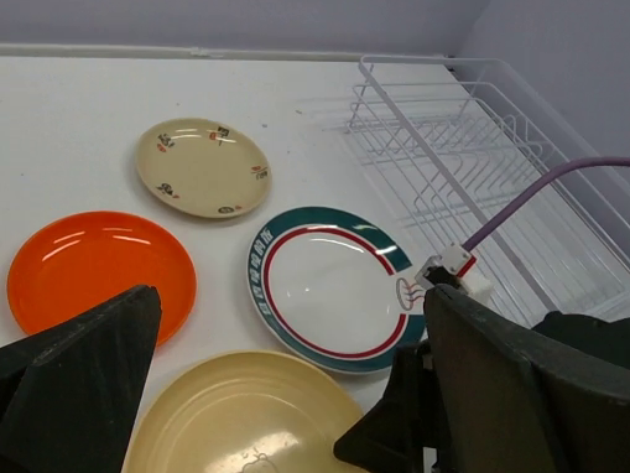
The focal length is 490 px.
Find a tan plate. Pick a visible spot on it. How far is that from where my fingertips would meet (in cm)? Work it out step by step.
Where the fingertips would meet: at (291, 290), depth ≈ 14.9 cm
Tan plate: at (198, 165), depth ≈ 54.7 cm
Ahead = object depth - fingertip depth = 54.7 - 14.9 = 39.8 cm
Right of the fingertips ≈ -12.1 cm
Down from the fingertips ≈ -9.8 cm
Total distance = sqrt(ahead^2 + right^2 + down^2) = sqrt(39.8^2 + (-12.1)^2 + (-9.8)^2) = 42.7 cm
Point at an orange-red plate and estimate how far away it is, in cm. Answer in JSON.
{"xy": [88, 255], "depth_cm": 43.0}
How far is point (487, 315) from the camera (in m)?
0.111
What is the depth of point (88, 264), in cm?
42.5
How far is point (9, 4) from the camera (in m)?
0.549
